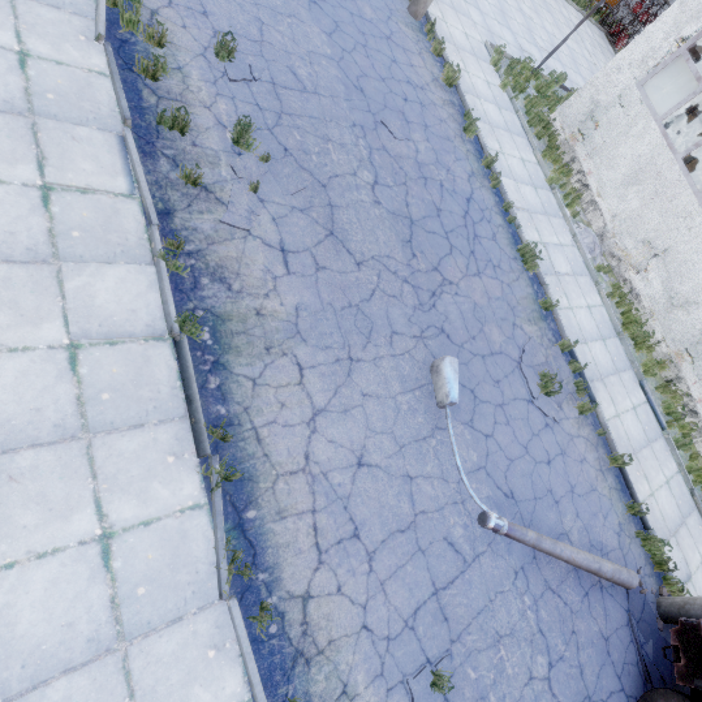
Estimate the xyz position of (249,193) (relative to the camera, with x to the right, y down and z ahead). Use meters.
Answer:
(-1.56, -2.44, 6.65)

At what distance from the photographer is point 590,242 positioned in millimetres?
12951

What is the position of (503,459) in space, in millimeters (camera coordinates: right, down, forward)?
(2802, 1984, 7431)

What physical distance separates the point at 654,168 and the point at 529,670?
538 inches

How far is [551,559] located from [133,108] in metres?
9.76

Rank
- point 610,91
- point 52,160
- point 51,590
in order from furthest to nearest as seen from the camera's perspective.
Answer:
point 610,91 > point 52,160 > point 51,590

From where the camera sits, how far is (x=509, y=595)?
6356 mm

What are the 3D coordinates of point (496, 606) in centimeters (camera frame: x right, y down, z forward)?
(225, 391, 615)

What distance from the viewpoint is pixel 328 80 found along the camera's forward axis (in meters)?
8.90

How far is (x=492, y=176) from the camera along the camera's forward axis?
11060 millimetres

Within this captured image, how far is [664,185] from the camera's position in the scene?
12134 millimetres

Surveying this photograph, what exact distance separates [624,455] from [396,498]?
20.8ft

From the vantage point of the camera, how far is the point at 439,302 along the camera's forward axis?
812cm

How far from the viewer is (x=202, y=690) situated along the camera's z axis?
13.2 feet

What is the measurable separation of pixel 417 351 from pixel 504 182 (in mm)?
6836

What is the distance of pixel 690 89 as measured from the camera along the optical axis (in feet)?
47.7

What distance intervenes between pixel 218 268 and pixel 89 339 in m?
1.86

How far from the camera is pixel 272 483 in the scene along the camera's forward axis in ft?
16.8

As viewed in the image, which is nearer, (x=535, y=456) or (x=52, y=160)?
(x=52, y=160)

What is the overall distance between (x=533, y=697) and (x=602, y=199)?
1386 cm

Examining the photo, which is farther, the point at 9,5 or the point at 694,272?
the point at 694,272

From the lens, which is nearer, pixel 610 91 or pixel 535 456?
pixel 535 456

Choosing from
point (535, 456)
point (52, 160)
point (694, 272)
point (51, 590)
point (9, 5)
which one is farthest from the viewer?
point (694, 272)
